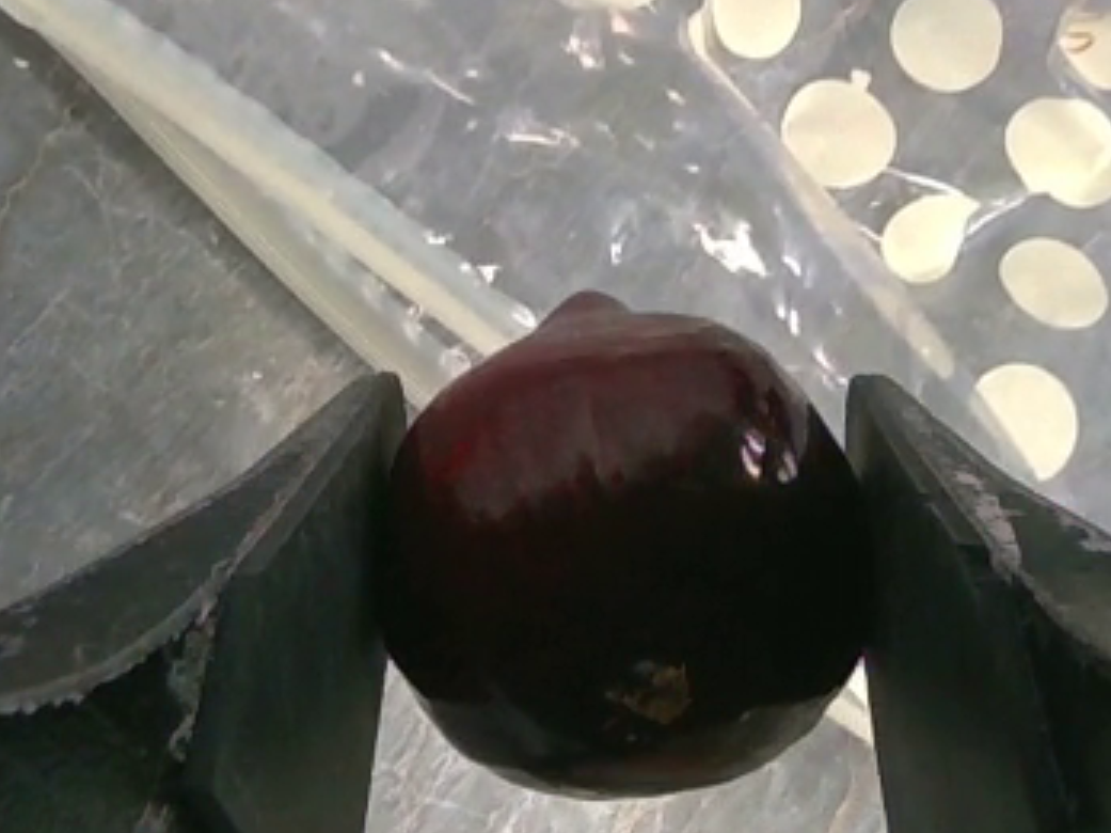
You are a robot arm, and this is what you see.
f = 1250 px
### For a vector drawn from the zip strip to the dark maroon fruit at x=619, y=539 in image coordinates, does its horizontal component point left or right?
Right.

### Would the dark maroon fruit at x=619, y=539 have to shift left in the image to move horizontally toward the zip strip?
Yes.

